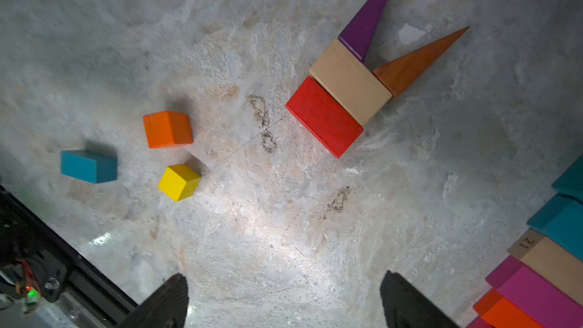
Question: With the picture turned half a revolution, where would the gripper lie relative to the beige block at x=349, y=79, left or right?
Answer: right

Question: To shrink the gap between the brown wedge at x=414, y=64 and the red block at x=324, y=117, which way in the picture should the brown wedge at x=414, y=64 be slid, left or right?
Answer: left

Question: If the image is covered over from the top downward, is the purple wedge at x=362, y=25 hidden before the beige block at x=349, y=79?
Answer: yes

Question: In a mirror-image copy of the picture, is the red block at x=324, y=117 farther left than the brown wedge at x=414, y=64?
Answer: no

